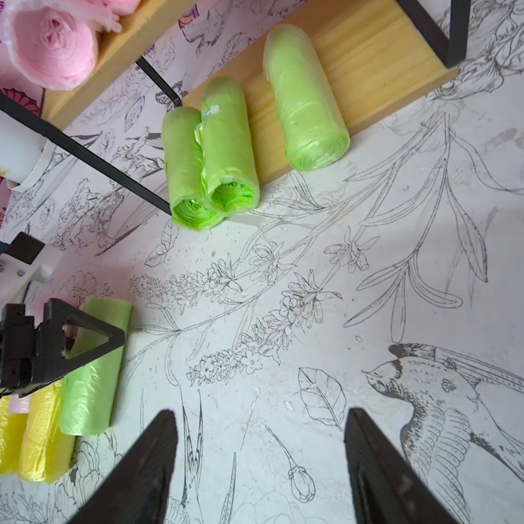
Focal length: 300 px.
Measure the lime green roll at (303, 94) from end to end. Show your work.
Physical size: about 14.1 cm
Opposite edges: (285, 24), (323, 166)
Apparent size = sqrt((323 - 285)^2 + (166 - 24)^2) = 147 px
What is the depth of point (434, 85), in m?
0.256
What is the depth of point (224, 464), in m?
0.256
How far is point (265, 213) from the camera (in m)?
0.313
